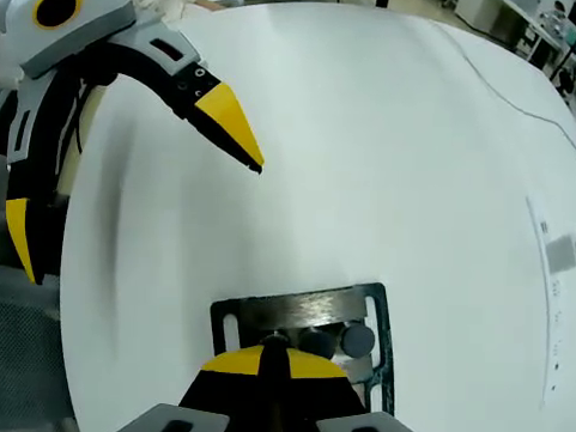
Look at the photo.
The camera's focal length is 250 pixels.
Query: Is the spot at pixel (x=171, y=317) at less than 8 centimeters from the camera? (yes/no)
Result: no
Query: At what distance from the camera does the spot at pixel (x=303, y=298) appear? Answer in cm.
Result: Roughly 15.2 centimeters.
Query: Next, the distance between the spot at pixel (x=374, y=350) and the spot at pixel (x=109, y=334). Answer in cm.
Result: About 23.3 centimeters apart.
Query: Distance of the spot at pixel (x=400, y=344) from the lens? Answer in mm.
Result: Roughly 178 millimeters.
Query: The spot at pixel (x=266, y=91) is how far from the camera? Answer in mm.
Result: Its depth is about 268 millimeters.
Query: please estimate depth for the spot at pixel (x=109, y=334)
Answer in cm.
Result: Its depth is about 17.3 centimeters.
